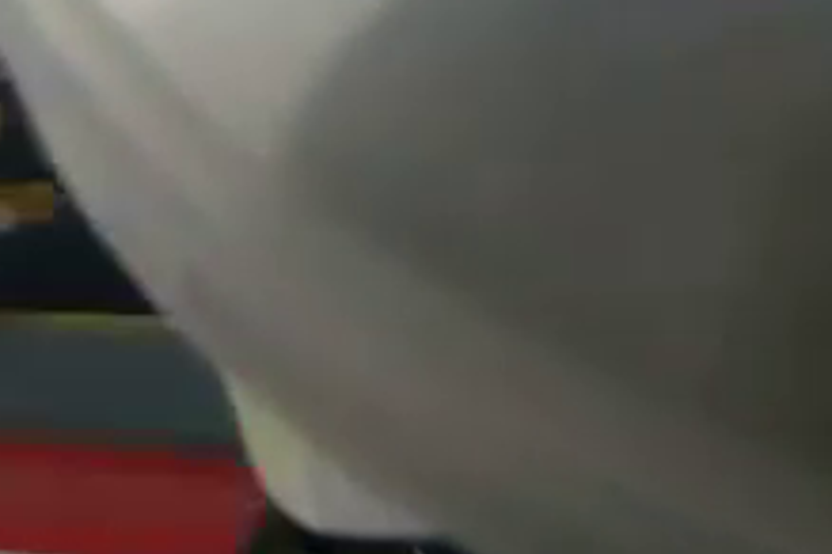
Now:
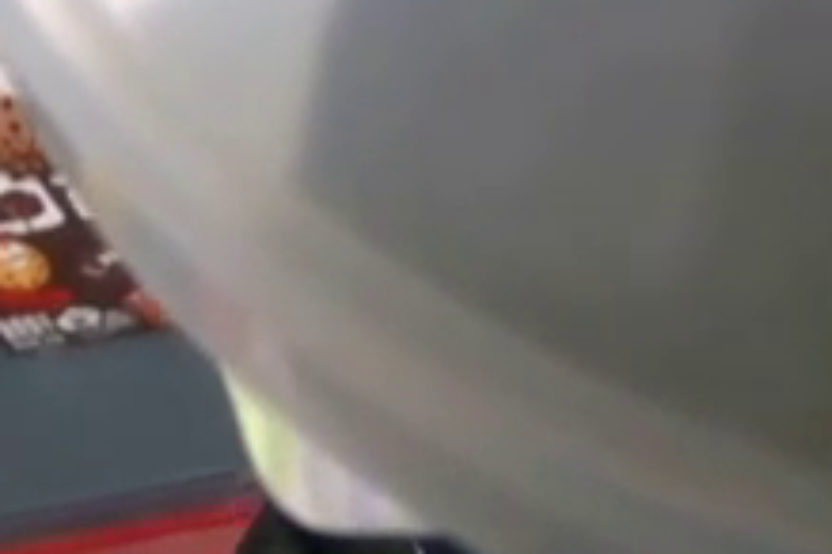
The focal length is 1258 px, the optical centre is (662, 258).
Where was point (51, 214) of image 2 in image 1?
hidden
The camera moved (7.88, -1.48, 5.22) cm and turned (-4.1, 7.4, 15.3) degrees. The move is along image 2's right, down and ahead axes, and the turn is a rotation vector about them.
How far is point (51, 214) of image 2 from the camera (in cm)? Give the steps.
Same point in image 1: hidden, so can't triangulate
Estimated depth ≈ 32.8 cm
